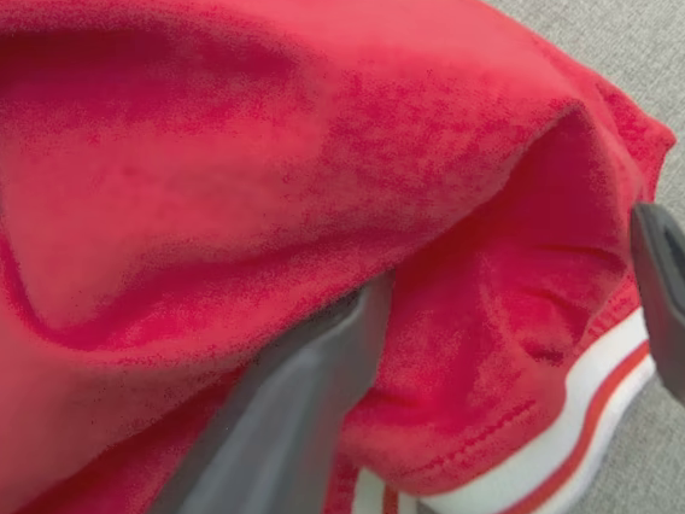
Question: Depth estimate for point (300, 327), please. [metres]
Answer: 0.084 metres.

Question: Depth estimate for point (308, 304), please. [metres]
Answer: 0.084 metres.

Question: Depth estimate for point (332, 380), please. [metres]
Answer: 0.078 metres.

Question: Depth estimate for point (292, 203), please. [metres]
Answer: 0.081 metres.

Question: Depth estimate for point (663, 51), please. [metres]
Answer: 0.212 metres.

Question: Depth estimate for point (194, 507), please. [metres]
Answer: 0.066 metres.

